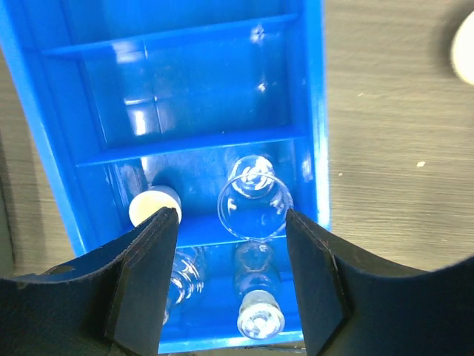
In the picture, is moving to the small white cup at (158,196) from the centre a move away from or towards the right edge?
away from
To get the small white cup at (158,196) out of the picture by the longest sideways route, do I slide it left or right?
right
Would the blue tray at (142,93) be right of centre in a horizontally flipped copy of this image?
yes
